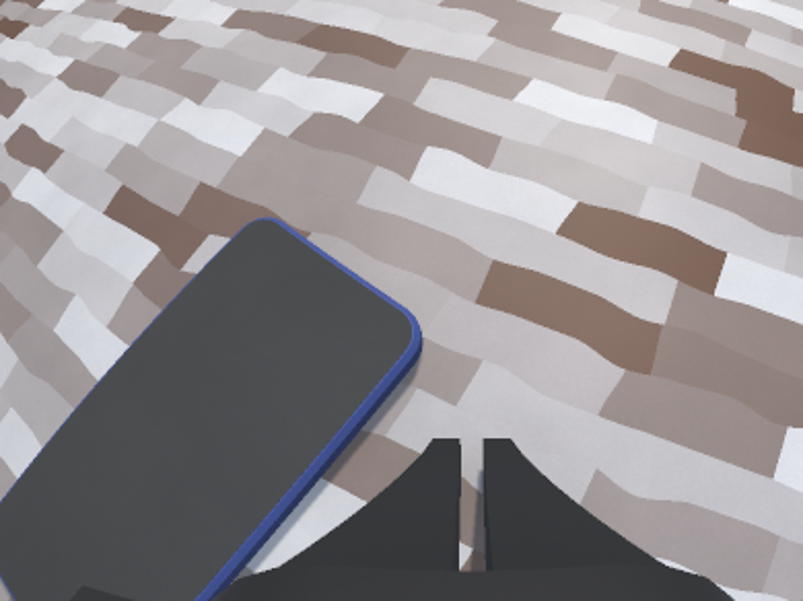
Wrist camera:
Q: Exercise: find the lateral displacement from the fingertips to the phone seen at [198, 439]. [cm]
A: 7.1cm left
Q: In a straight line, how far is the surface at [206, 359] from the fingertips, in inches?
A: 3.0in
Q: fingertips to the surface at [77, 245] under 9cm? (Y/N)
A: N
